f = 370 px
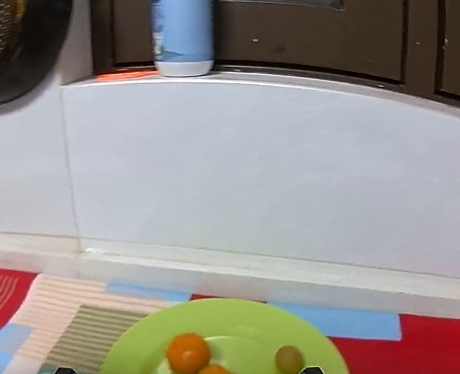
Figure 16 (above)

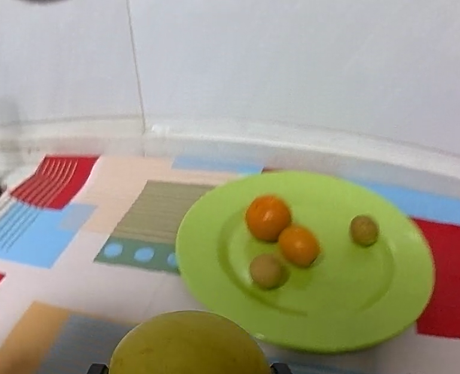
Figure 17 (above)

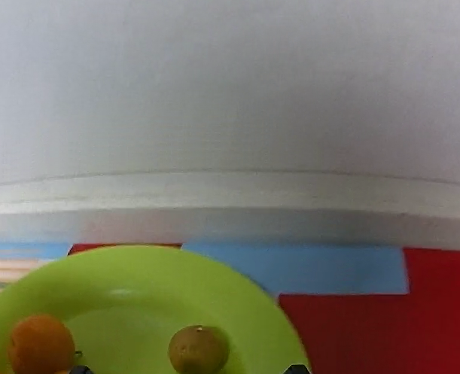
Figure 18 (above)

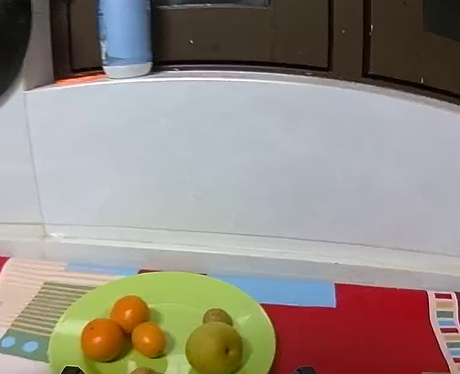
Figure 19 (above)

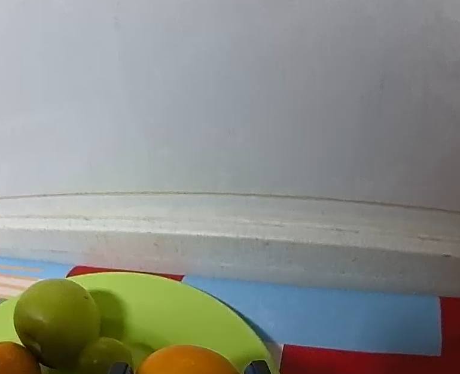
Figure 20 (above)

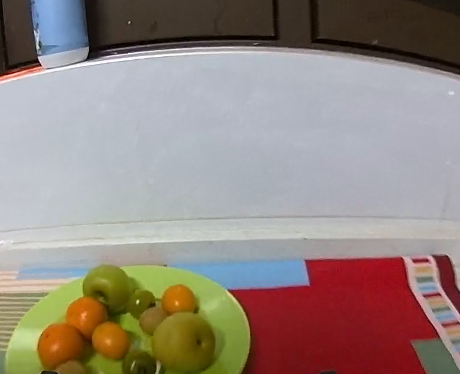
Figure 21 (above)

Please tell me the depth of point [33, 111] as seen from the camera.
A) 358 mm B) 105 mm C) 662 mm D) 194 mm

A)

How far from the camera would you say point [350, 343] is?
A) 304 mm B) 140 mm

A)

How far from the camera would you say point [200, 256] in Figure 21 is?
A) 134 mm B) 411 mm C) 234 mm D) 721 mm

B)

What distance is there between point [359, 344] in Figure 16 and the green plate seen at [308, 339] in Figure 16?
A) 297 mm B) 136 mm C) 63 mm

C)

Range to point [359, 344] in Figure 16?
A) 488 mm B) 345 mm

B)

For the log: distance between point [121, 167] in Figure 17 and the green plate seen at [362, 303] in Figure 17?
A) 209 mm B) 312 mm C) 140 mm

B)

